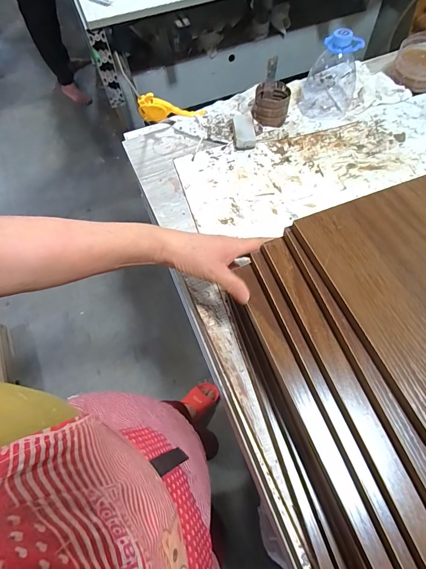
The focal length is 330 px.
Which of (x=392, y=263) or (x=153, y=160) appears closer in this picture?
(x=392, y=263)

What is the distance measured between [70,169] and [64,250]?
2012 millimetres

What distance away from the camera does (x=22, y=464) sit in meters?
0.173

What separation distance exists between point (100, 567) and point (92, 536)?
0.55 inches

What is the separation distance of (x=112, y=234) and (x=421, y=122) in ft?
2.056

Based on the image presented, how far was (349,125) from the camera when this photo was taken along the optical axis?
63.1 centimetres

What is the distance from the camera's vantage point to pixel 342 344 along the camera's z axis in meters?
0.319

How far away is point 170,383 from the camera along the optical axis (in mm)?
1326

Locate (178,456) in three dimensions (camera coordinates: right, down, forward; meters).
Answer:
(-0.052, 0.256, 0.498)

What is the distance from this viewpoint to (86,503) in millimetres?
183

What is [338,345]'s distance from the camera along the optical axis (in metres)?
0.325

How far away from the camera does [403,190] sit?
377mm

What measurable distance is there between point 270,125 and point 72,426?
611 mm

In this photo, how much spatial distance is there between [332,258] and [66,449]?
28.3 centimetres

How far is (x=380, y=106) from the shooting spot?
647 mm

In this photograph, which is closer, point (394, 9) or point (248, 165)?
point (248, 165)

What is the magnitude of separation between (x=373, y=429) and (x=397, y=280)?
14.1cm

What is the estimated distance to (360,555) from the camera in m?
0.297

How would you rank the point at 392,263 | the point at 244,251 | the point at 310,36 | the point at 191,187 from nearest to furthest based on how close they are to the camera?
the point at 392,263 < the point at 244,251 < the point at 191,187 < the point at 310,36

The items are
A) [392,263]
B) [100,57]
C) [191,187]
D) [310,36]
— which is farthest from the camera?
[310,36]

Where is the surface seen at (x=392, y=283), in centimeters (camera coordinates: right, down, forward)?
(17.5, -0.1, 32.4)

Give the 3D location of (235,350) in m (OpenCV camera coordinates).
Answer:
(0.030, 0.088, 0.444)

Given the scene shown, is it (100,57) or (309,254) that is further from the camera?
(100,57)
